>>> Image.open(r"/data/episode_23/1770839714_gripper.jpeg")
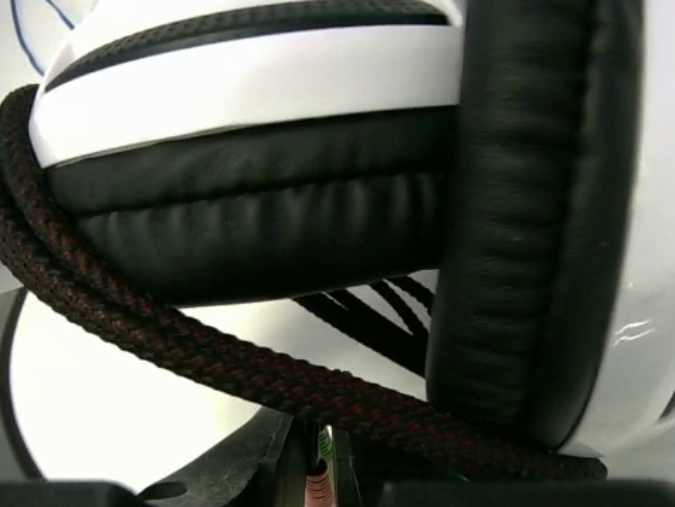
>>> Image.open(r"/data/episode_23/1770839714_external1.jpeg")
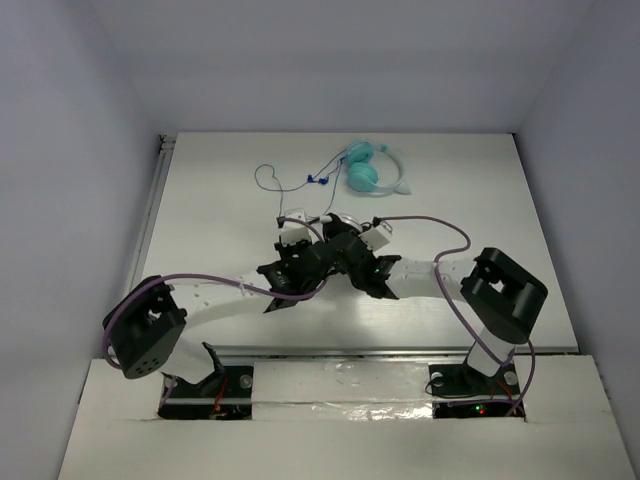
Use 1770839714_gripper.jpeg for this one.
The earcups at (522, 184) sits 6.9 centimeters from the camera.
